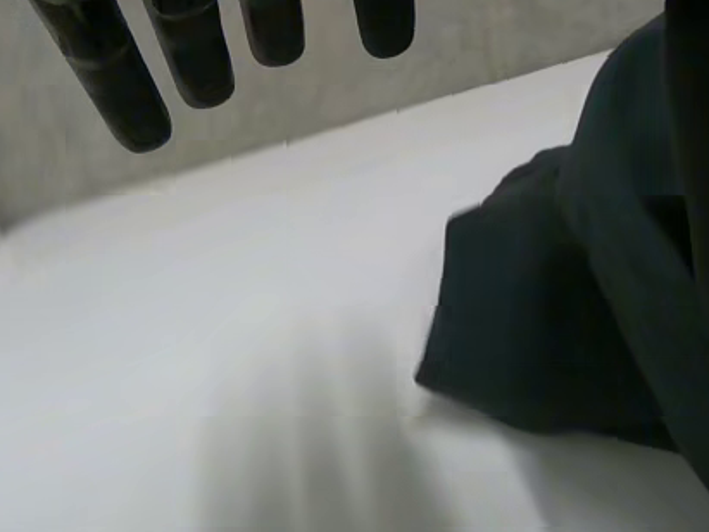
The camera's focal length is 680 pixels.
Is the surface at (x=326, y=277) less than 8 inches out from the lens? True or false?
False
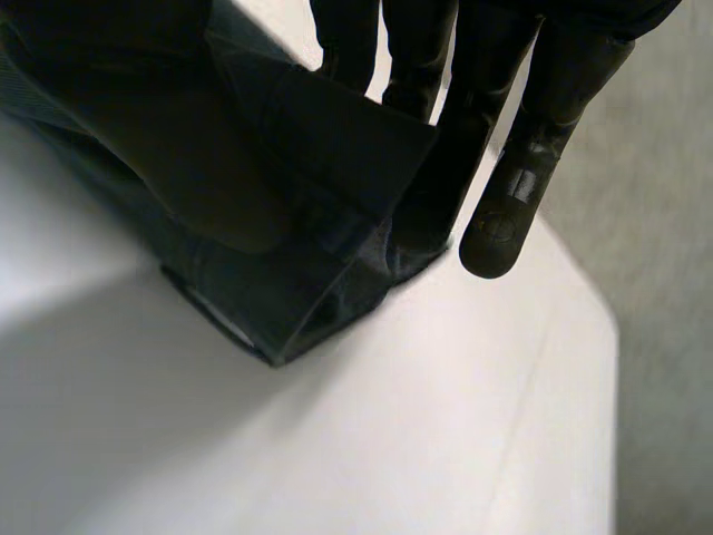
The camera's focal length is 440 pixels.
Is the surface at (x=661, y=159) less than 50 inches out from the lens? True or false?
True
